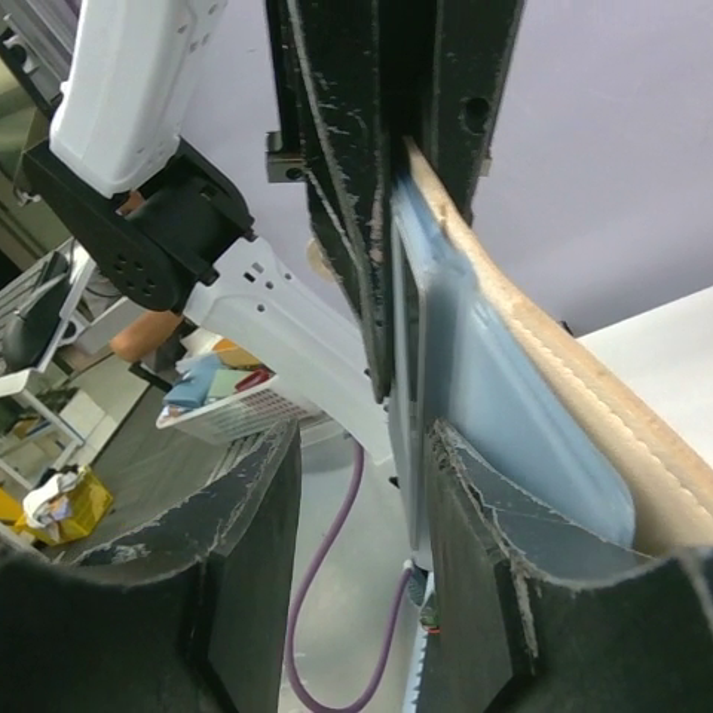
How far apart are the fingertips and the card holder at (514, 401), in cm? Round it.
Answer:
Around 5 cm.
